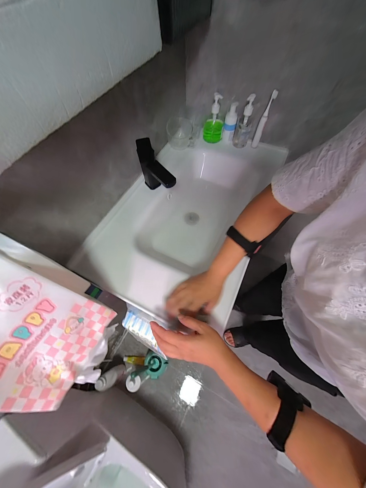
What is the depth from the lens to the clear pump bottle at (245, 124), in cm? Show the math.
Edges: (253, 93), (237, 148)
Actual size across the line of sight ≈ 22.4 cm
Size in the image = √((253 − 237)² + (148 − 93)²) = 57 px
Focal length ≈ 180 px
Distance from the camera = focal length × actual size / size in the image = 180 × 22.4 / 57 = 70.7 cm
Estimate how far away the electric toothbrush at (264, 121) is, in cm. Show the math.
Edges: (275, 89), (252, 148)
Actual size across the line of sight ≈ 24.3 cm
Size in the image = √((275 − 252)² + (148 − 89)²) = 63 px
Distance from the camera = focal length × actual size / size in the image = 180 × 24.3 / 63 = 69.4 cm
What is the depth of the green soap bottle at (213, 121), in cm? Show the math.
Edges: (218, 92), (210, 143)
Actual size across the line of sight ≈ 21.0 cm
Size in the image = √((218 − 210)² + (143 − 92)²) = 52 px
Distance from the camera = focal length × actual size / size in the image = 180 × 21.0 / 52 = 72.7 cm
